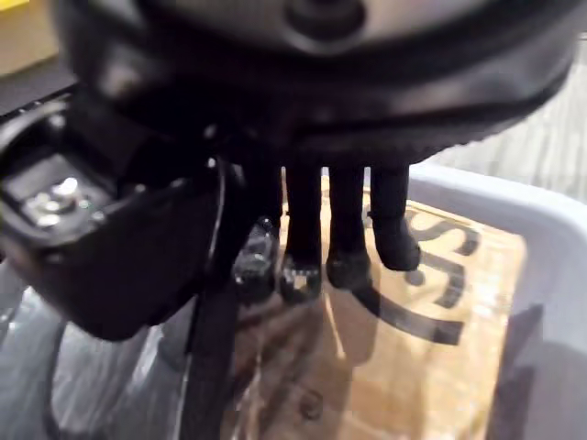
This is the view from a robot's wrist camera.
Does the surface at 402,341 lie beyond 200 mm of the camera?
No.

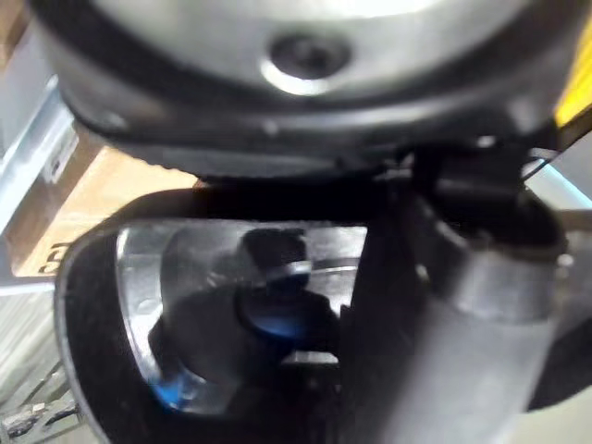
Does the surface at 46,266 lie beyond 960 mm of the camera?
No.

